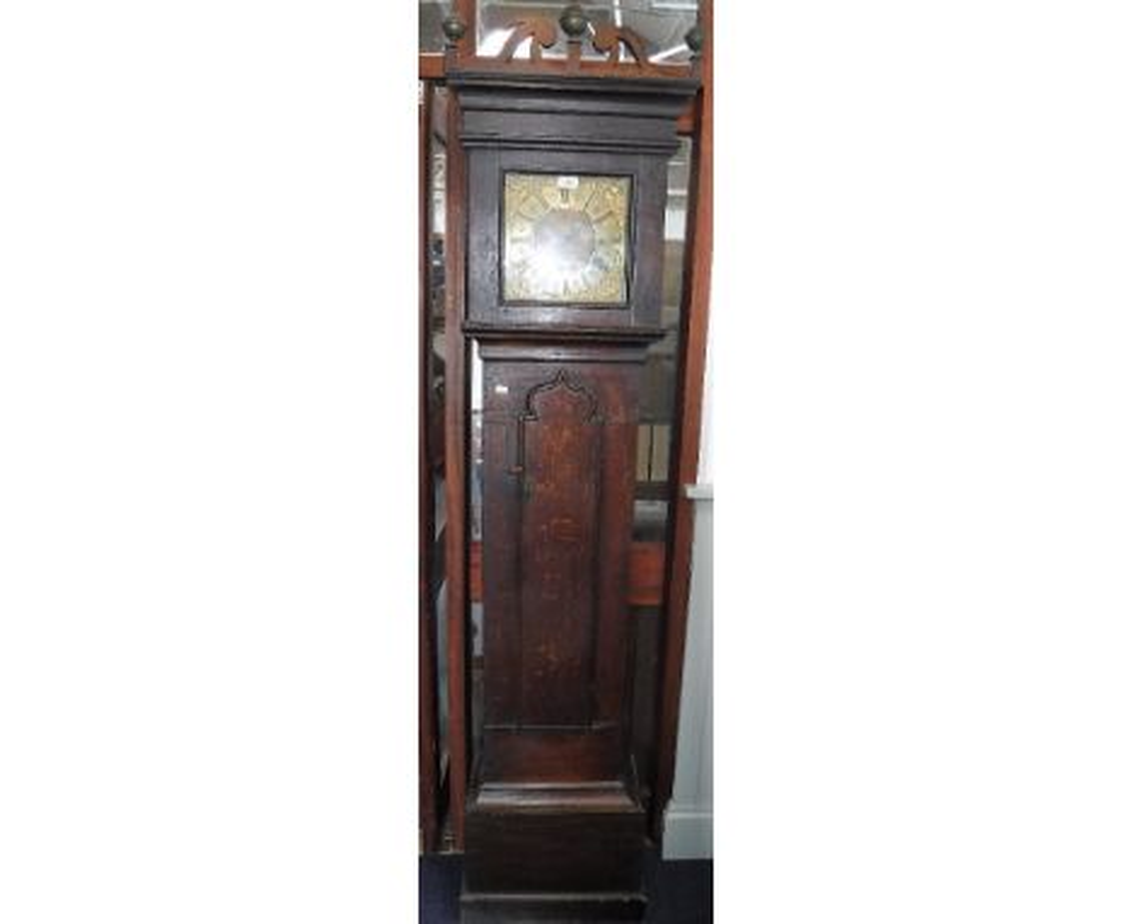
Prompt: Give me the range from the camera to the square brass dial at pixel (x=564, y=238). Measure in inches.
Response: 75.9

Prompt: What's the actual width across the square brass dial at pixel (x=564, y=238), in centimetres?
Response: 26.0

